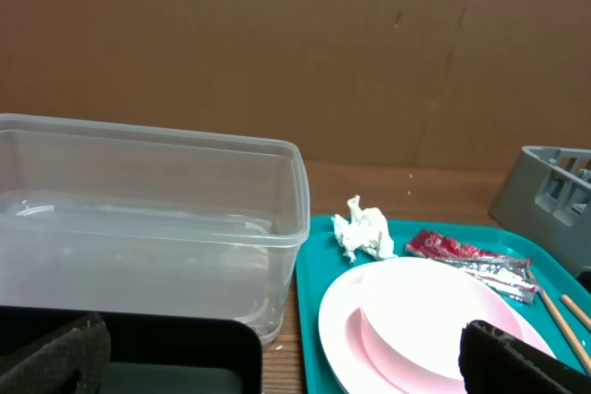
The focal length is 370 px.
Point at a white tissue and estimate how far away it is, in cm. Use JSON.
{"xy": [361, 236], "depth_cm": 39.9}
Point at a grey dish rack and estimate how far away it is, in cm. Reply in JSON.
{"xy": [571, 203], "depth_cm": 42.2}
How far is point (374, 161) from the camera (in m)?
0.644
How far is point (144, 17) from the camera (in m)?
0.502
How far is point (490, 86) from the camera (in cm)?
59.6
